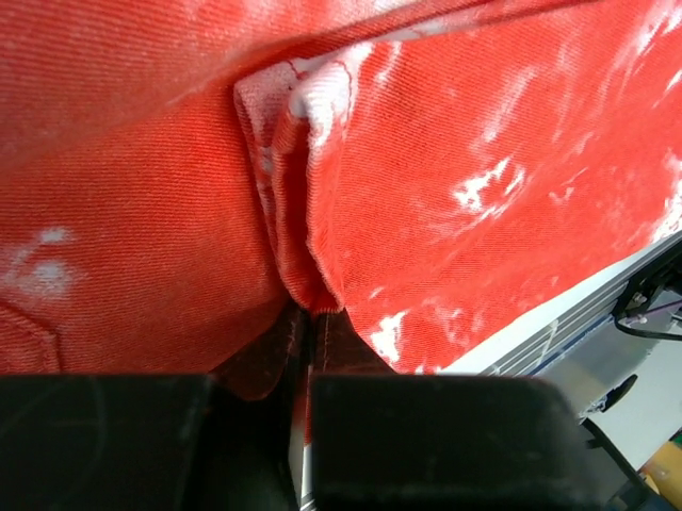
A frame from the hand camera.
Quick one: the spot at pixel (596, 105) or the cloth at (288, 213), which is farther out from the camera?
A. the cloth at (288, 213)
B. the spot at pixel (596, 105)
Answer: B. the spot at pixel (596, 105)
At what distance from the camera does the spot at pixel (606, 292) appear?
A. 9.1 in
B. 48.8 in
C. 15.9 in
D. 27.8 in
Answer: C. 15.9 in
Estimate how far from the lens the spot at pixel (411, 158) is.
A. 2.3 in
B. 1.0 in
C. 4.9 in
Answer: C. 4.9 in
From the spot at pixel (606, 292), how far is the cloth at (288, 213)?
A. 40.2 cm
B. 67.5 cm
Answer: A. 40.2 cm
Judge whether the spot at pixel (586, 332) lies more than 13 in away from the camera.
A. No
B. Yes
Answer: B. Yes
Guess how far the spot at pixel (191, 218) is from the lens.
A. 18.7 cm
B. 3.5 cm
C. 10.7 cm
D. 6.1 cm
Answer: C. 10.7 cm
